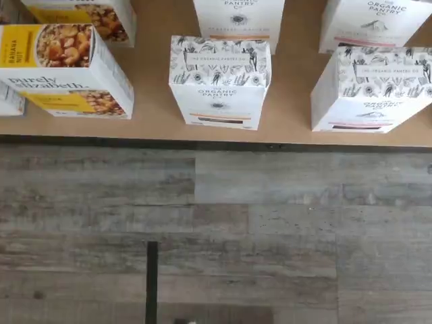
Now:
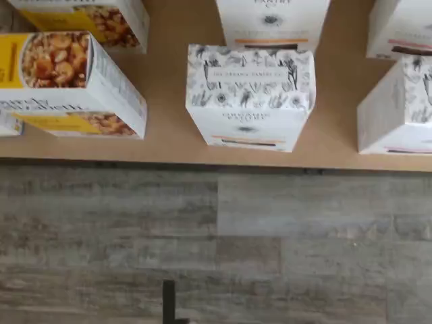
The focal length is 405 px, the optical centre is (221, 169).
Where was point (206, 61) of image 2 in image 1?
[185, 48]
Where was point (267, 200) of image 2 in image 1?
[237, 173]
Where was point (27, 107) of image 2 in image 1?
[36, 85]
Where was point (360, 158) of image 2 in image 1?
[313, 135]
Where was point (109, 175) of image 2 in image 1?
[99, 152]
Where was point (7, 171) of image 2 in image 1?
[7, 149]
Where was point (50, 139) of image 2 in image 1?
[49, 118]
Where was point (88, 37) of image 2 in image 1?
[90, 28]
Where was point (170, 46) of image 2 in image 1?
[154, 40]
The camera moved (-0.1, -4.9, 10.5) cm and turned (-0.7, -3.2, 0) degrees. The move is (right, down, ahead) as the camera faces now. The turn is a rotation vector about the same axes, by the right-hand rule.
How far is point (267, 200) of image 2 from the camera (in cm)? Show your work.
Same point in image 1: (237, 173)
Lens distortion: small
With the camera's turn undone = (237, 173) rotated by (0.7, 3.2, 0) degrees = (260, 168)
Parallax in y = 168 - 200 = -32 px
Pixels from centre = 168 - 169 = -1 px
Depth = (focal length · move down - pixels from centre · move ahead) / parallax = (405 · (-4.9) - (-1) · 10.5) / (-32) = (-1984.5 - (-10.5)) / (-32) = -1974 / (-32) = 61.7 cm
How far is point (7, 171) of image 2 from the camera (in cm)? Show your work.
Same point in image 1: (7, 149)
Lens distortion: small
With the camera's turn undone = (7, 149) rotated by (0.7, 3.2, 0) degrees = (35, 145)
Parallax in x = 35 - 7 = 28 px
Pixels from centre = 35 - 221 = -186 px
Depth = (focal length · move right - pixels from centre · move ahead) / parallax = (405 · (-0.1) - (-186) · 10.5) / 28 = (-40.5 - (-1953)) / 28 = 1912.5 / 28 = 68.3 cm
